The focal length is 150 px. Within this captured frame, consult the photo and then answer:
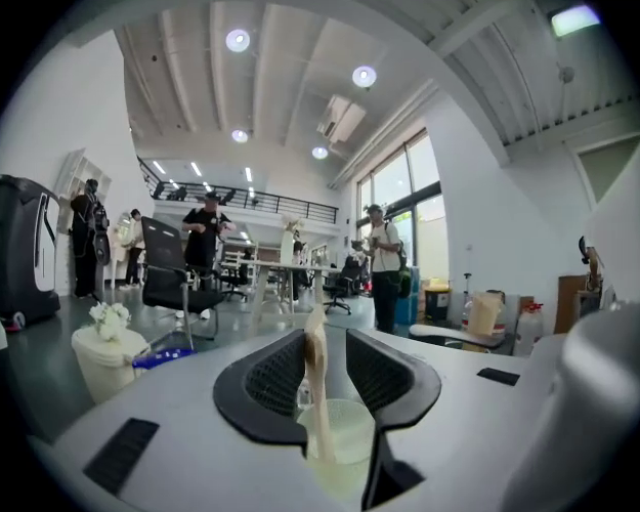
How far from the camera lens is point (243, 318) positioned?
187.0 cm

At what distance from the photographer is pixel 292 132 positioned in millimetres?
4855

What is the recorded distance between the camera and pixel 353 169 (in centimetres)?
509.8

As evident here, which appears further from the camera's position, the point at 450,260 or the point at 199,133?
the point at 199,133

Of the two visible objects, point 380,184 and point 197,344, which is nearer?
point 197,344

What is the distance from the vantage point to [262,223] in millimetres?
5544

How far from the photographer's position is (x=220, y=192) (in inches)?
210.14

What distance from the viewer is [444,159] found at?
85.91 inches

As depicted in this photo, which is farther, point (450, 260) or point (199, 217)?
point (450, 260)

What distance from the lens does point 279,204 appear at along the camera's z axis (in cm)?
578.4

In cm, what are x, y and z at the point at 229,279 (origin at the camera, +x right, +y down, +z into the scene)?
(-196.7, 50.7, 310.4)

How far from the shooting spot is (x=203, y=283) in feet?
5.453

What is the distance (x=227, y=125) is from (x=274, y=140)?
6.663 feet

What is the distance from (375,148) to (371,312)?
4609 millimetres

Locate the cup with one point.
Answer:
(348, 442)

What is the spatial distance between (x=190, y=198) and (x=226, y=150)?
7.957ft

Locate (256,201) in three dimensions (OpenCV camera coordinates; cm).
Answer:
(-248.3, -213.5, 561.9)

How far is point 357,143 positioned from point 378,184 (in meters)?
1.783
